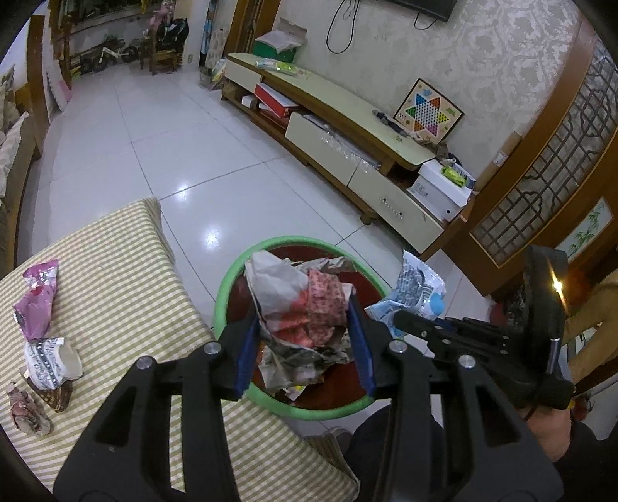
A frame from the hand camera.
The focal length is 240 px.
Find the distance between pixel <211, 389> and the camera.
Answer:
about 0.06 metres
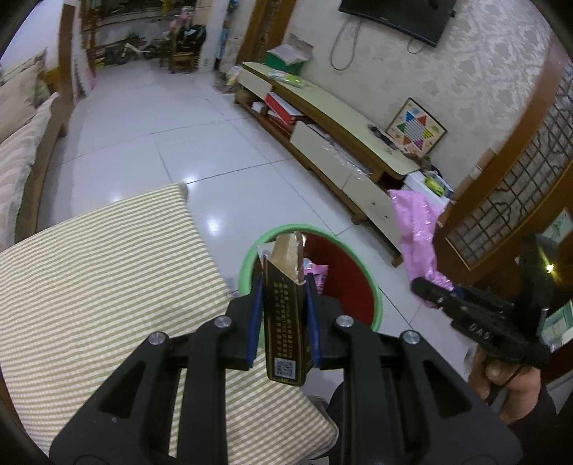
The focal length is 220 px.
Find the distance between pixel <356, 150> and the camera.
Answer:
about 1.04 metres
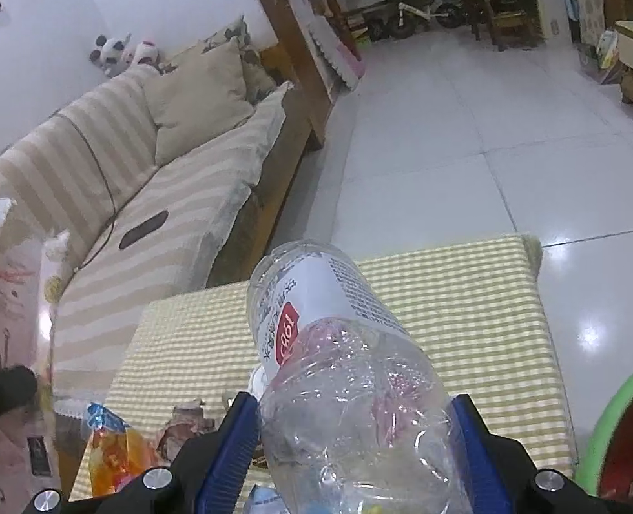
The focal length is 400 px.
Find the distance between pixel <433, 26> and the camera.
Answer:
about 3.62 metres
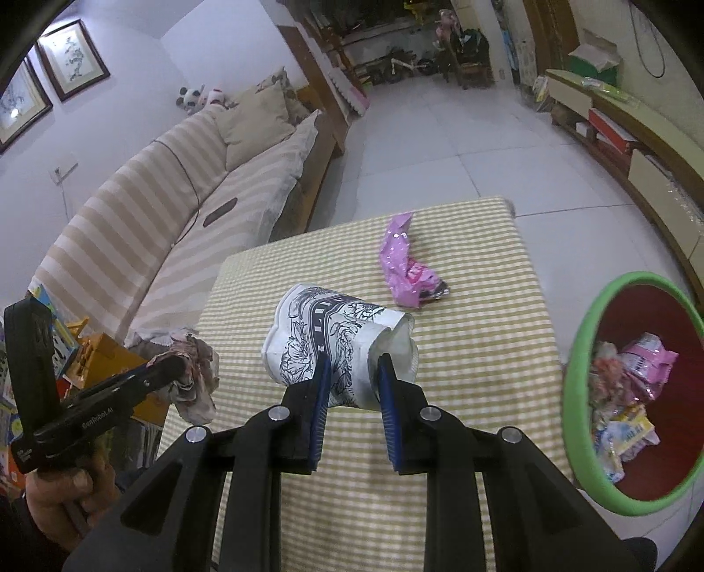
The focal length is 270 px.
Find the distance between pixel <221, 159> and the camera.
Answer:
about 1.31 metres
